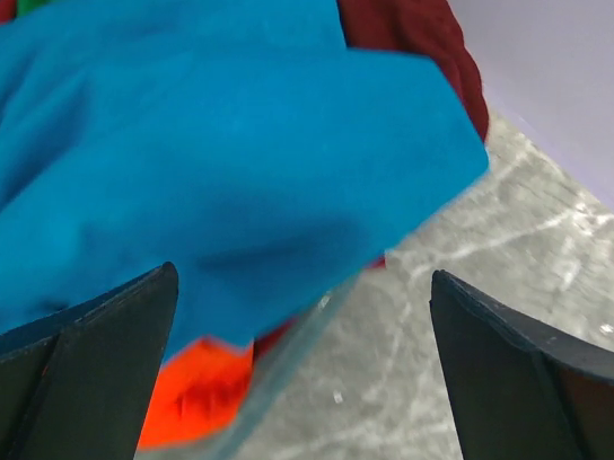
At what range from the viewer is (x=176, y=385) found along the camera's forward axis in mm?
236

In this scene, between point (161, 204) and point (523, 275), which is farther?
point (523, 275)

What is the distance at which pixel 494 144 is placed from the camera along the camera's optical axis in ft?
1.22

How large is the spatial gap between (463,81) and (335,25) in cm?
8.4

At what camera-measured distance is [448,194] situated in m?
0.18

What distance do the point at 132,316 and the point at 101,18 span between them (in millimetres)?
151

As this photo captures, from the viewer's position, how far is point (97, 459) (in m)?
0.10

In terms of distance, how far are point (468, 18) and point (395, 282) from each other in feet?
0.68

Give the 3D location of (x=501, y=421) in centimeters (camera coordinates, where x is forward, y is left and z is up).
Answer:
(9.0, -4.0, -4.0)

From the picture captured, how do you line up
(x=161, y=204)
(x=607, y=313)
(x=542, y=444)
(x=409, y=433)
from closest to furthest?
(x=542, y=444) → (x=161, y=204) → (x=409, y=433) → (x=607, y=313)

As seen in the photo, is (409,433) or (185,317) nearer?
(185,317)

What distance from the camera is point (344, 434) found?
345mm

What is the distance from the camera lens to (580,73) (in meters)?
0.29

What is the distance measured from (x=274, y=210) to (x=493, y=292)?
27.3 cm

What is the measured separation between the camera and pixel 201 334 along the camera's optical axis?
0.18 metres

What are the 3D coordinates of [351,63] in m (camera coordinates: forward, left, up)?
(0.180, -0.018, 0.068)

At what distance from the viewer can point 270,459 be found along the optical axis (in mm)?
335

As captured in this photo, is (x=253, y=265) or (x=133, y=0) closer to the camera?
(x=253, y=265)

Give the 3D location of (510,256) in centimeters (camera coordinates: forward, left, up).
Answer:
(37.3, -17.5, -2.3)

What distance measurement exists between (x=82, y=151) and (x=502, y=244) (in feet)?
1.07

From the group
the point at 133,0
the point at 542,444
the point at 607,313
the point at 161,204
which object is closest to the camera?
the point at 542,444

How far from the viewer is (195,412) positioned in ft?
0.81

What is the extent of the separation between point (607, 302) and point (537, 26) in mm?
257
